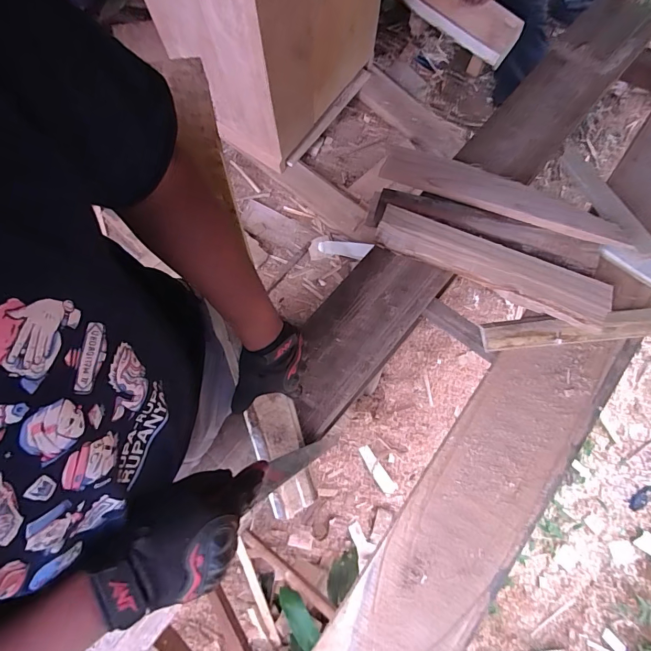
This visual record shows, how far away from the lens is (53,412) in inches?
9.08

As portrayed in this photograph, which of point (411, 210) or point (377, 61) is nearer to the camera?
point (411, 210)

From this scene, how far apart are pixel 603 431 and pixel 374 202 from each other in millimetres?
1681

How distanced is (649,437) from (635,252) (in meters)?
1.549

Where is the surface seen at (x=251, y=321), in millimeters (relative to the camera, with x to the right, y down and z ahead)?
(-87, -5, 470)

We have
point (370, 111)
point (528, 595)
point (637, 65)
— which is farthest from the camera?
point (528, 595)

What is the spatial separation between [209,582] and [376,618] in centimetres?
37.5

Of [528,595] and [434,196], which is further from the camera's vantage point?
[528,595]

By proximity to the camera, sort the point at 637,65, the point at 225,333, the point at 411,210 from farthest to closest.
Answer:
1. the point at 637,65
2. the point at 411,210
3. the point at 225,333

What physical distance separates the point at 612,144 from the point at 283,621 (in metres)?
2.221

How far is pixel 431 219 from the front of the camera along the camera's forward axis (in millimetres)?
732

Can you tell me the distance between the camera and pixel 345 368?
0.716 metres

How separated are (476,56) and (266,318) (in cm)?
161.0

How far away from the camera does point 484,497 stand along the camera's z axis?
25.59 inches

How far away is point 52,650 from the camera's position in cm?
30.4

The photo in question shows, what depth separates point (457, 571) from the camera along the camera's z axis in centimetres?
62.6

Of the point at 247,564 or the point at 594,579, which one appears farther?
the point at 594,579

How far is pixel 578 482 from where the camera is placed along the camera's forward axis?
5.878ft

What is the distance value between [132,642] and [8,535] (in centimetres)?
52.1

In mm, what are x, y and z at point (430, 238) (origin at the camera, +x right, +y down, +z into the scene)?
(189, -157, 717)

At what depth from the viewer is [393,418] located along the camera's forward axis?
138.1 cm

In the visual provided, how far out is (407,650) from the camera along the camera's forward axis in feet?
1.984

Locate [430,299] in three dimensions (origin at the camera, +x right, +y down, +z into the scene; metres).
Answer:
(0.199, -0.049, 0.753)
